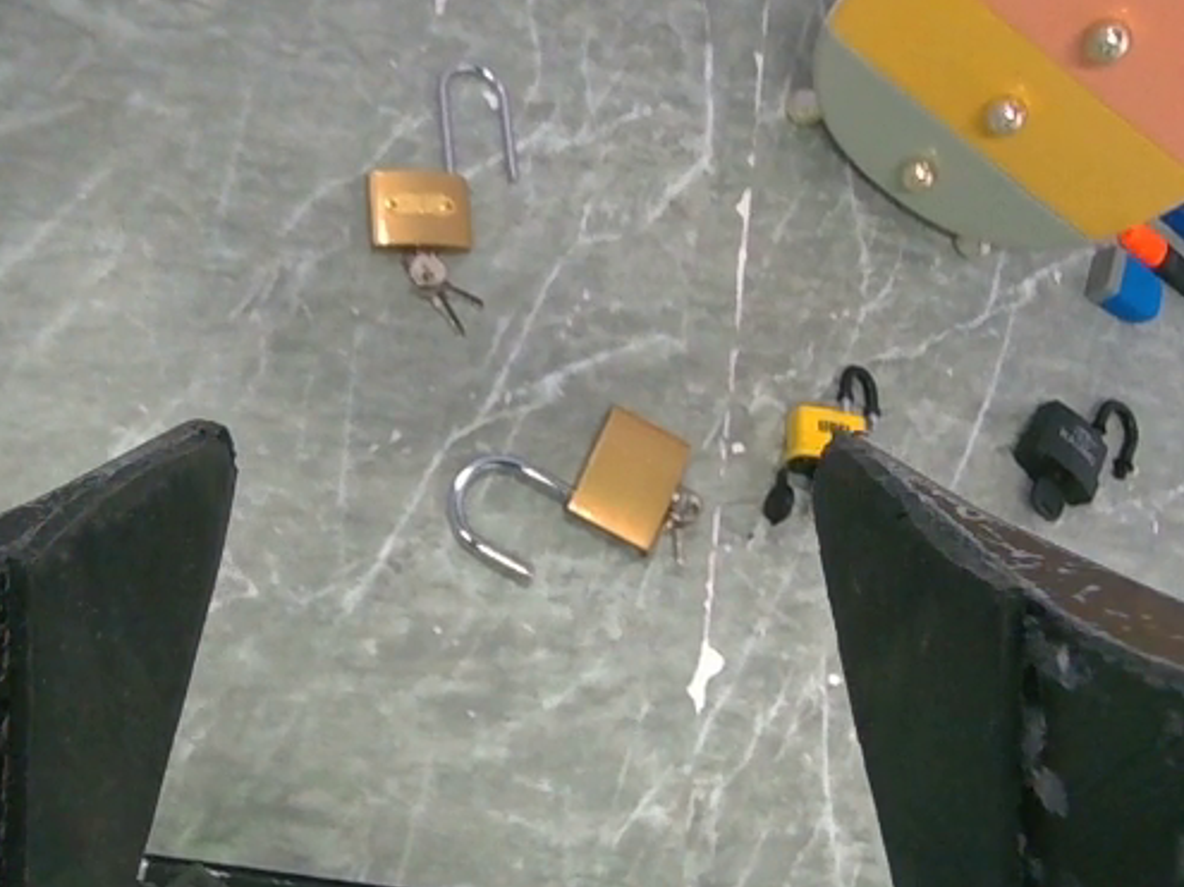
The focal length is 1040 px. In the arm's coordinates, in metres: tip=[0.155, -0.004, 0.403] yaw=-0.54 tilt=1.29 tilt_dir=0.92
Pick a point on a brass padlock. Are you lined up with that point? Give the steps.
Brass padlock: pixel (627, 496)
Spot straight below the gripper: (250, 642)
Error right in the image ≈ 0.189 m
Error up in the image ≈ 0.085 m
Image right, in the arm's axes = (cos(yaw), sin(yaw)) = (cos(-0.54), sin(-0.54)) = (0.858, -0.514)
Image up, in the arm's axes = (-sin(yaw), cos(yaw)) = (0.514, 0.858)
Move = error right · image right + error up · image up = 0.189 · (0.858, -0.514) + 0.085 · (0.514, 0.858) = (0.206, -0.024) m
Goal = tip + move = (0.155, -0.004) + (0.206, -0.024) = (0.361, -0.028) m
Length of the move = √(0.206² + (-0.024)²) = 0.207 m
Lined up (within 0.02 m)? 0.207 ≥ 0.02, so no
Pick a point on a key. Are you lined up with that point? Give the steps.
Key: pixel (436, 290)
Spot straight below the gripper: (250, 642)
Error right in the image ≈ 0.077 m
Error up in the image ≈ 0.194 m
Image right, in the arm's axes = (cos(yaw), sin(yaw)) = (cos(-0.54), sin(-0.54)) = (0.858, -0.514)
Image up, in the arm's axes = (-sin(yaw), cos(yaw)) = (0.514, 0.858)
Move = error right · image right + error up · image up = 0.077 · (0.858, -0.514) + 0.194 · (0.514, 0.858) = (0.166, 0.127) m
Goal = tip + move = (0.155, -0.004) + (0.166, 0.127) = (0.321, 0.123) m
Length of the move = √(0.166² + 0.127²) = 0.209 m
Lined up (within 0.02 m)? 0.209 ≥ 0.02, so no
